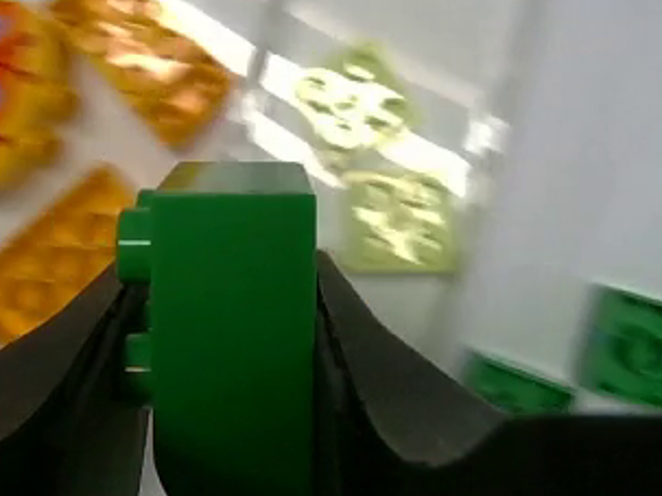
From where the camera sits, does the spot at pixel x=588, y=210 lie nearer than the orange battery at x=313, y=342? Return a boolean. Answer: No orange battery in this image.
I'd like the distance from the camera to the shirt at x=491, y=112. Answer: Not in view.
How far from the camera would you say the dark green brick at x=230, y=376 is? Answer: Roughly 0.103 m.
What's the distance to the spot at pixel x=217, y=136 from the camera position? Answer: Roughly 0.283 m.
